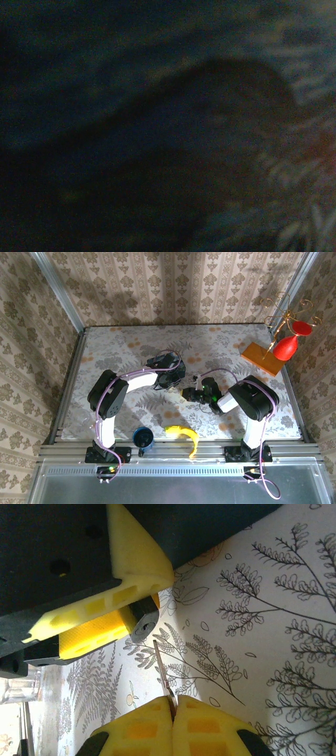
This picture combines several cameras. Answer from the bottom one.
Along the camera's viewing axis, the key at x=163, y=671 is 11.9 cm out.
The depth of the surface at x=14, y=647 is 6.9 cm.
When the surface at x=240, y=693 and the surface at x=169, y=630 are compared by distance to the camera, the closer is the surface at x=240, y=693.
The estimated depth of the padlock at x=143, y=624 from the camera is 9.6 cm.
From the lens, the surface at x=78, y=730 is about 21.3 cm away.
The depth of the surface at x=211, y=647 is 10.0 cm.
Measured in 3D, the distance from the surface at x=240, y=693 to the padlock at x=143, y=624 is 5.2 cm.
